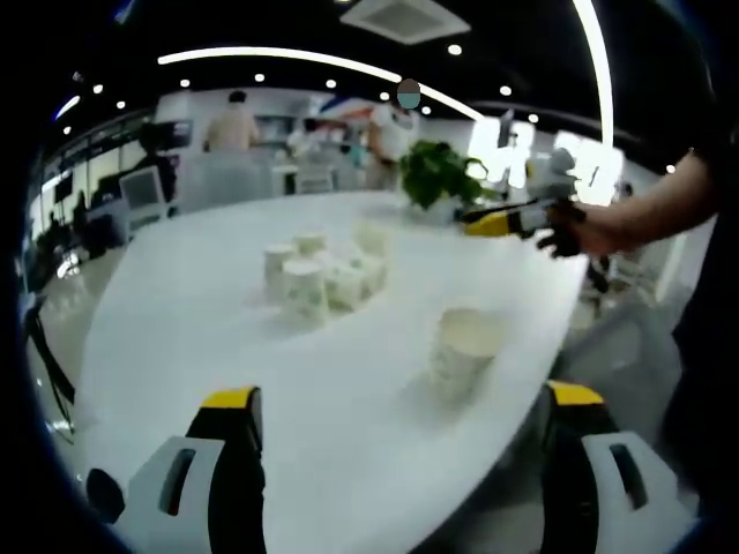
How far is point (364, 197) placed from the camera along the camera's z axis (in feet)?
3.899

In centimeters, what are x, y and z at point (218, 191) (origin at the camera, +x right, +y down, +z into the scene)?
(-79.6, -41.9, 85.0)

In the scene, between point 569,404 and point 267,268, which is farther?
point 267,268

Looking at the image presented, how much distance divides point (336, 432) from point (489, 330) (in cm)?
17.2

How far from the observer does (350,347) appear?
0.298 m

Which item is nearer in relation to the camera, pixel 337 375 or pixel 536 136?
pixel 337 375

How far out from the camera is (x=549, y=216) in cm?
26.0

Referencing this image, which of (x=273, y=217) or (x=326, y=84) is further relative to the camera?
(x=326, y=84)

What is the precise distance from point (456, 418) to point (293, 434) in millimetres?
163

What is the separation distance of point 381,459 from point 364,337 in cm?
16.7

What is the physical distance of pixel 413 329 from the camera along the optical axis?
34.6 cm

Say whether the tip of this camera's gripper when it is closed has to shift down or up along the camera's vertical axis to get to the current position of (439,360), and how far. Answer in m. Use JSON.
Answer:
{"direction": "down", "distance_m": 0.021}

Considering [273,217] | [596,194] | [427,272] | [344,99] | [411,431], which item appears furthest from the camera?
[344,99]

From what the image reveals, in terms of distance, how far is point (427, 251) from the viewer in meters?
0.630

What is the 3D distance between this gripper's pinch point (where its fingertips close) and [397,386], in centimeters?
14.5

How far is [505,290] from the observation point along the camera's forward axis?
19.35 inches

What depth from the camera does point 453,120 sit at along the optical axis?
481.4 cm

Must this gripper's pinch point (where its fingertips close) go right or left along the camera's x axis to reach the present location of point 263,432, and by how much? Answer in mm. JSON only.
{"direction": "left", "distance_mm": 119}

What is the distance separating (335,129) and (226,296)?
5.478 meters

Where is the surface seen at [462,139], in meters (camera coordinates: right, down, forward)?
(1.585, -3.351, 4.861)

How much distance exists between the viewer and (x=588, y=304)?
6.354 ft

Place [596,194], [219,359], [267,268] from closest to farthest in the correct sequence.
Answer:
[219,359] → [267,268] → [596,194]

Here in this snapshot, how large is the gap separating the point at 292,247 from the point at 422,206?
0.603 m

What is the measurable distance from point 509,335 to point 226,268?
0.543 meters

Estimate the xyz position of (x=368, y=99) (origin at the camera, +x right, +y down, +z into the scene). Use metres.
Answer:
(-0.606, -4.395, 4.677)

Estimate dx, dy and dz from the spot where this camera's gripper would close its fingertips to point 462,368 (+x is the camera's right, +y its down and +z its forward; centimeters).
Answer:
(6.4, 2.6, 8.2)

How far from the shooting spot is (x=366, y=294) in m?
0.398
